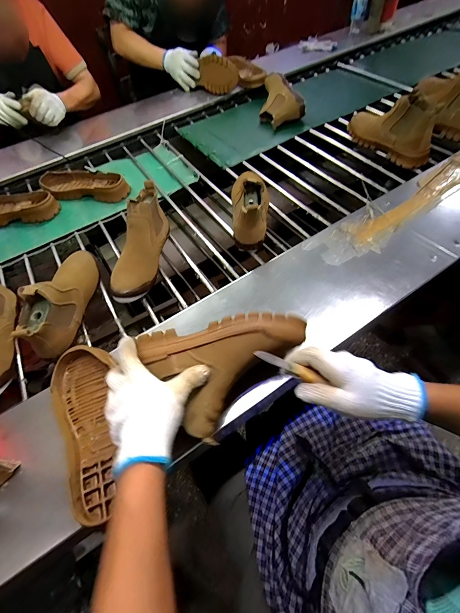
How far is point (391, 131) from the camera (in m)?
0.82
